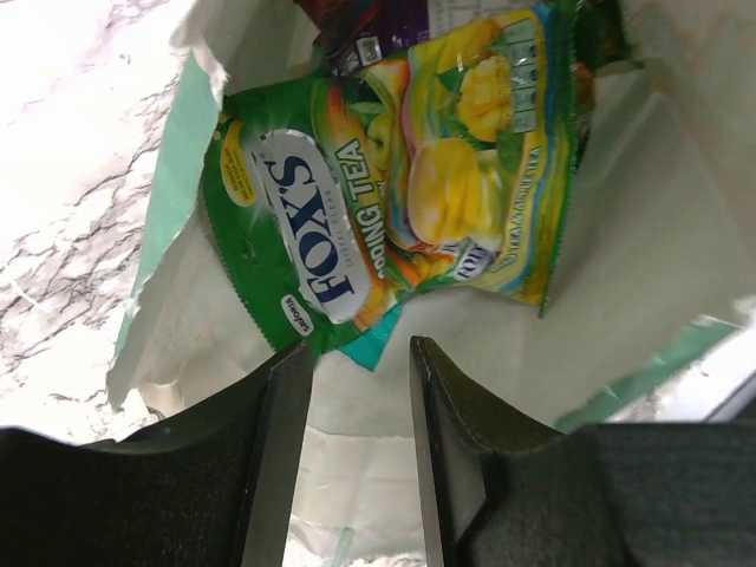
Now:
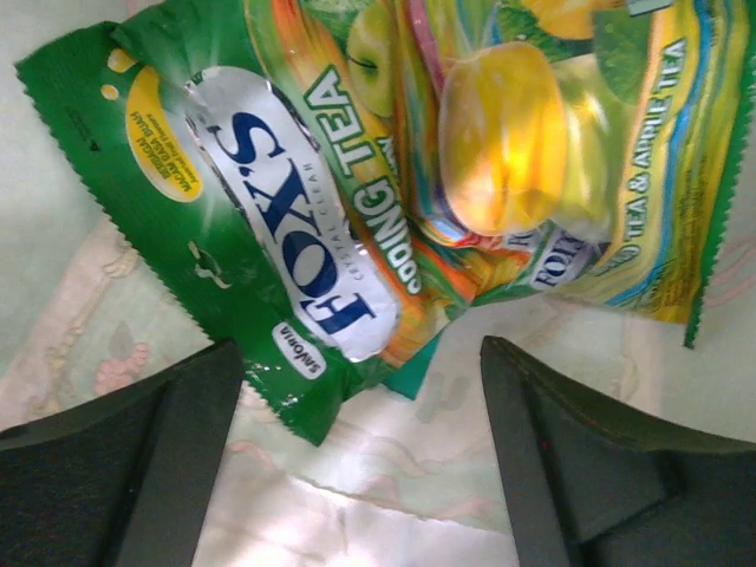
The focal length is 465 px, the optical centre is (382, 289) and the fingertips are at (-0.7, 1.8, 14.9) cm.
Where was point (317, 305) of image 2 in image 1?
[319, 281]
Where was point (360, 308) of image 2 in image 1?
[346, 286]
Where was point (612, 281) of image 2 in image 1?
[501, 276]
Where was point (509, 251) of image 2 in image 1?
[442, 254]
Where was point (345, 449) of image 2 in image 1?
[327, 403]
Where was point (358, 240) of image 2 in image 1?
[354, 240]
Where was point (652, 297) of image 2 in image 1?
[523, 287]
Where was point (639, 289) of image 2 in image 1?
[516, 282]
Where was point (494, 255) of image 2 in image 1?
[432, 257]
